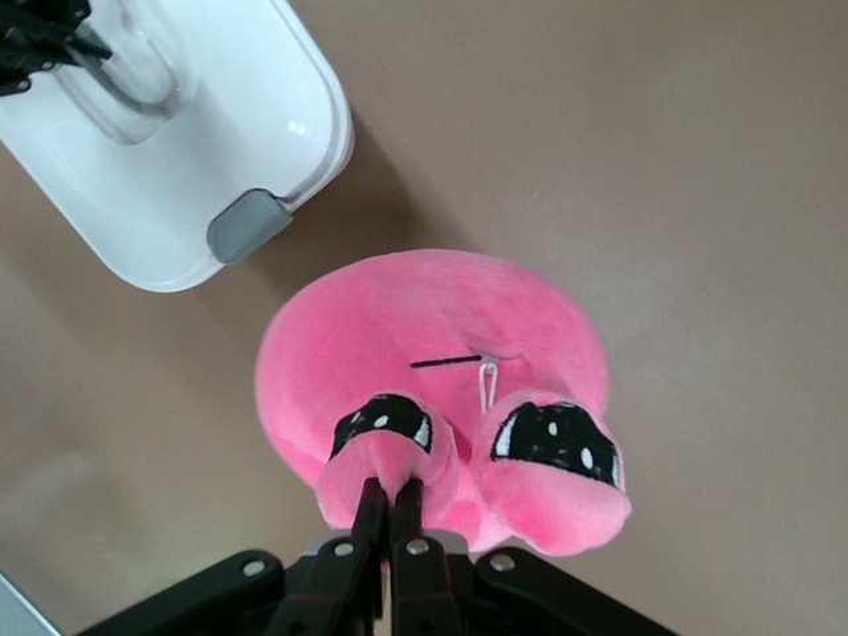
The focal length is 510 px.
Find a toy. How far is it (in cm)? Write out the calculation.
Pixel: (443, 367)
Endpoints: (256, 389), (603, 407)
Apparent size = sqrt((603 - 256)**2 + (407 - 389)**2) = 347 px
Physical size ~ 14.5 cm
Depth = focal length * physical size / apparent size = 510 * 14.5 / 347 = 21.3 cm
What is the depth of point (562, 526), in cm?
16.0
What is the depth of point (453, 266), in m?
0.234
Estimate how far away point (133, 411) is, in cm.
59.6
